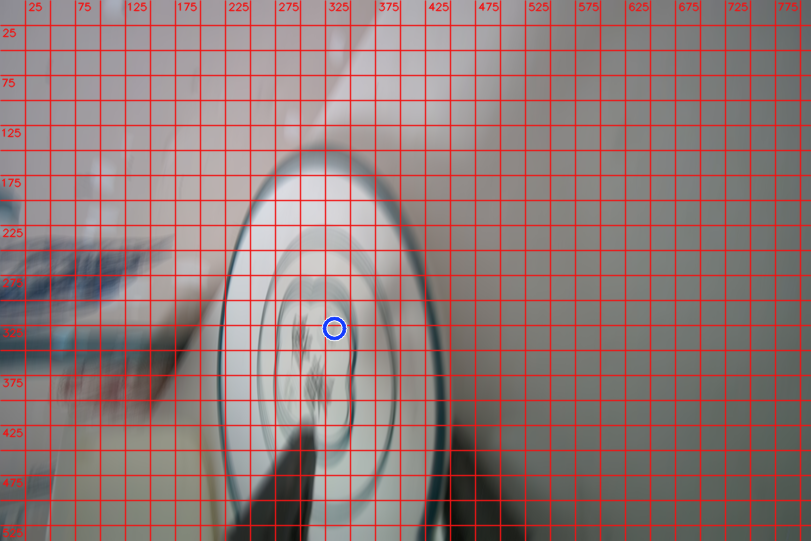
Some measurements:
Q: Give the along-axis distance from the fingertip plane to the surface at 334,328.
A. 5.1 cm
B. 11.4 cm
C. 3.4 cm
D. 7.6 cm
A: A.
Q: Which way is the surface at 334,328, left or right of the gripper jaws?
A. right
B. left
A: B.
